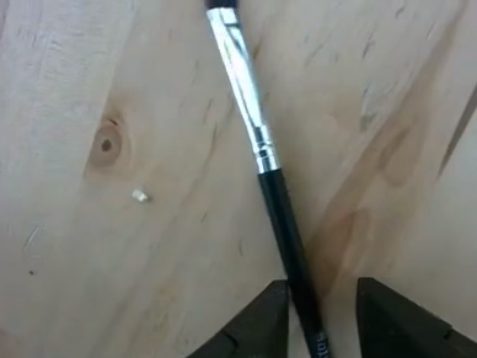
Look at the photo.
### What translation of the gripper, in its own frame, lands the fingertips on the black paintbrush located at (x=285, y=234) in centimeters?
1.0 cm left, 1.8 cm up, 0.2 cm back

